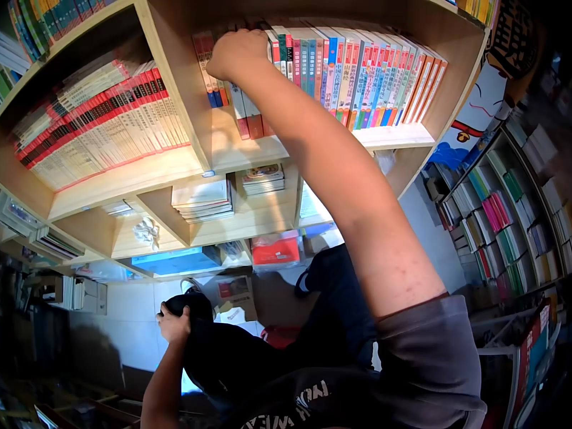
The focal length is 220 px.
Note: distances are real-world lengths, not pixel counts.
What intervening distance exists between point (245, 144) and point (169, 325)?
1.736 feet

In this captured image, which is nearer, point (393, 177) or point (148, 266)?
point (393, 177)

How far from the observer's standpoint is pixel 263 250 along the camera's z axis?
95.3 centimetres

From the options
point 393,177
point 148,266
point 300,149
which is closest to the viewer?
point 300,149

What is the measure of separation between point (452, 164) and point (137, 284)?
2.069 meters

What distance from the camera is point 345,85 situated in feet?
1.237

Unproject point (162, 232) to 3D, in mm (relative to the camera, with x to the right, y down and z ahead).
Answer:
(-481, 71, 765)

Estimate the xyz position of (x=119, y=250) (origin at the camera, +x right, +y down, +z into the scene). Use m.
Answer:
(-0.693, 0.153, 0.722)

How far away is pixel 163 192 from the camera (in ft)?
1.947

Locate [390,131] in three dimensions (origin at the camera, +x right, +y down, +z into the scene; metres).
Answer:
(0.279, -0.217, 0.503)

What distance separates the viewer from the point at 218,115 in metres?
0.517

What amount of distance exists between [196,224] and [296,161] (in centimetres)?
63.7

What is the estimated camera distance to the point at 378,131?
0.498 meters

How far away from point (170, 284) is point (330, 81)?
126.7 cm

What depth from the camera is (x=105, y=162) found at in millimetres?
415

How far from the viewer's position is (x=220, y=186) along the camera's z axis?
0.691 metres

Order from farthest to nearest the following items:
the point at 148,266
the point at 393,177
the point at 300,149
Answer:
the point at 148,266
the point at 393,177
the point at 300,149

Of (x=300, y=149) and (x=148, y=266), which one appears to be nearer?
(x=300, y=149)

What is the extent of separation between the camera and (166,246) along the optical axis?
75.3cm

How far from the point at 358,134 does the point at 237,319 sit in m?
0.958

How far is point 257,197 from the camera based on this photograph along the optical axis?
2.759 ft

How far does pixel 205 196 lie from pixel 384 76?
60.6cm
